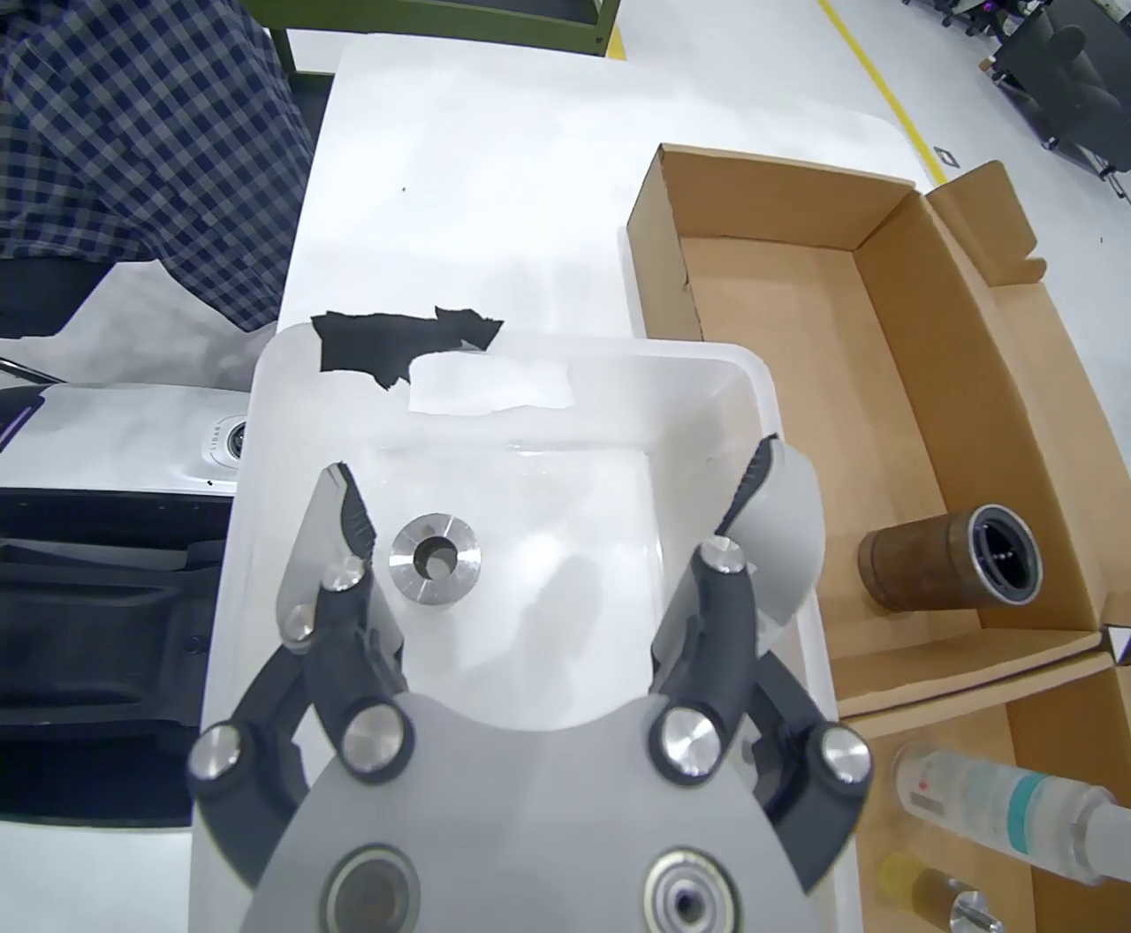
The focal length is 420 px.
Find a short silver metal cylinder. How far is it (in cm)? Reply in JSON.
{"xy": [434, 558], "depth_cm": 18.4}
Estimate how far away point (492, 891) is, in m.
0.044
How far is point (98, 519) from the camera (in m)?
0.448
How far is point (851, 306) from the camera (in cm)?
32.9
